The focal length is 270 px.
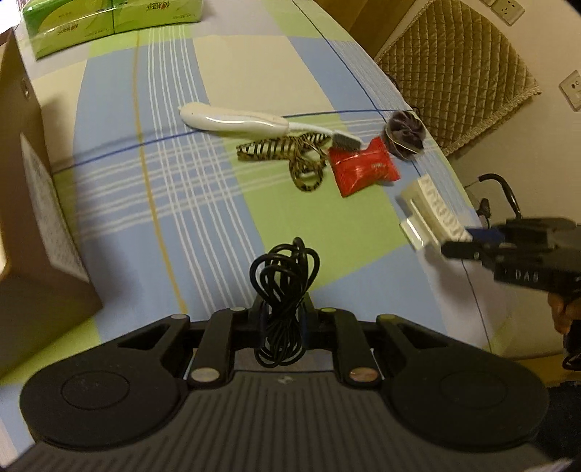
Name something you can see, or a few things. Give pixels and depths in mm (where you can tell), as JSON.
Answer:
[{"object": "checked cloth counter", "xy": [174, 203], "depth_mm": 204}, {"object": "brown cardboard box", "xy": [32, 217]}, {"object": "coiled black cable", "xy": [285, 279]}, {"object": "smooth white toothbrush", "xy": [251, 123], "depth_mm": 227}, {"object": "dark ruffled scrunchie", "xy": [405, 134], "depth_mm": 278}, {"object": "crinkly red packet", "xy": [363, 167], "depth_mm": 252}]

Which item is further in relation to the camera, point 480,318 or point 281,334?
point 480,318

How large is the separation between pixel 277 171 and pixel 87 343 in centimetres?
21.6

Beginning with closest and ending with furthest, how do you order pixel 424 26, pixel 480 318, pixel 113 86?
pixel 113 86 → pixel 480 318 → pixel 424 26

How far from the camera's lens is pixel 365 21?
0.669 m

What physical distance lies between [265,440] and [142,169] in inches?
8.75

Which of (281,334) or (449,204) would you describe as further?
(449,204)

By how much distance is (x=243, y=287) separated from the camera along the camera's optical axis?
0.198 meters

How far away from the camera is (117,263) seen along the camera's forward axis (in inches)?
6.81

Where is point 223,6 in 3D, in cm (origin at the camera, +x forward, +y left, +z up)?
(33.3, 10.4, 38.3)

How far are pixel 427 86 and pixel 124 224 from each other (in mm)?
875

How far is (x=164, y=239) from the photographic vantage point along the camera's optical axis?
191mm

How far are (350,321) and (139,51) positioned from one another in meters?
0.366

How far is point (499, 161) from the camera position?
61.5cm

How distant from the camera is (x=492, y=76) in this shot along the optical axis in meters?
0.479

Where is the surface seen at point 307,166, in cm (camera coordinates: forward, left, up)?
(25.0, -2.2, 6.2)

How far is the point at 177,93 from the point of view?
0.242m

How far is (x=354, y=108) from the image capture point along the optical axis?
0.317 metres
